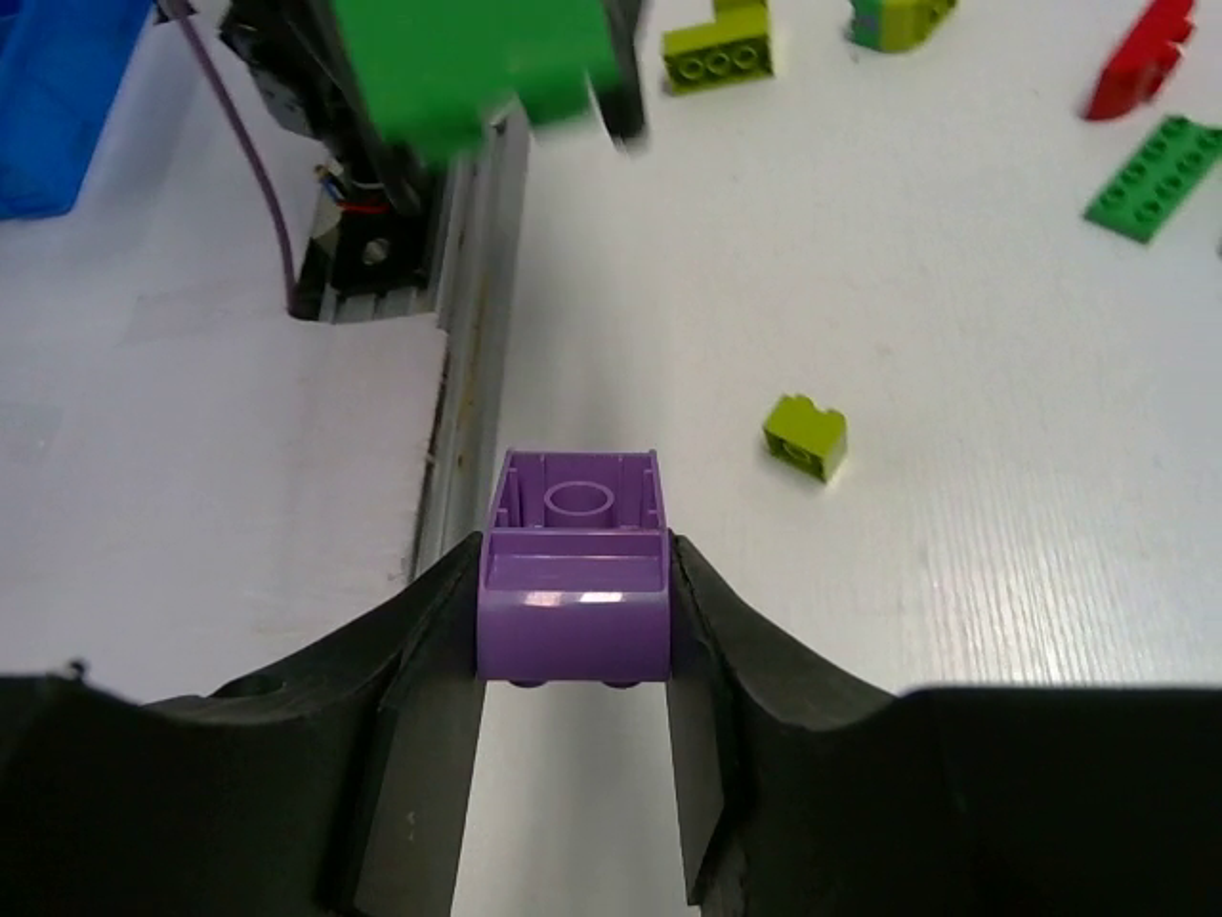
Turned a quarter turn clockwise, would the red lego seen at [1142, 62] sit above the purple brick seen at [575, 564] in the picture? No
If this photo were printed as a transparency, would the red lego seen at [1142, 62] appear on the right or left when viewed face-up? Right
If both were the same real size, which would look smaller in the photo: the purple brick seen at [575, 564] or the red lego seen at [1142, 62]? The red lego
